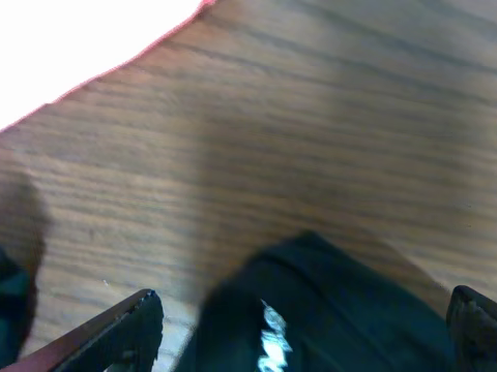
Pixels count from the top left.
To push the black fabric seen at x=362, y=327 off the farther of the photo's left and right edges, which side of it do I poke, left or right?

right

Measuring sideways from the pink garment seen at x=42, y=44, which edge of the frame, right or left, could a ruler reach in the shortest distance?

left

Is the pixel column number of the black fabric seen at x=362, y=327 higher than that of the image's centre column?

yes

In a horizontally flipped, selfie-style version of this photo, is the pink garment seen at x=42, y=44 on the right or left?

right

